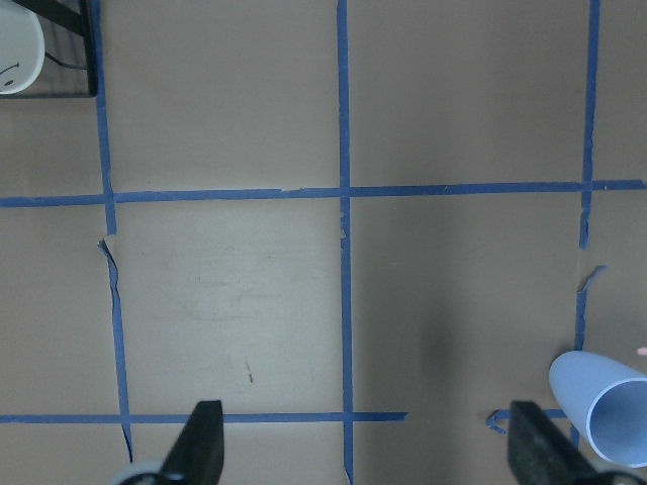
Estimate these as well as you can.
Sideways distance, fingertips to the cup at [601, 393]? Right by 21.2cm.
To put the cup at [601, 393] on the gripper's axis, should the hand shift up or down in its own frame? Down.
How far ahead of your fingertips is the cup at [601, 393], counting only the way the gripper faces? Approx. 21.7cm.
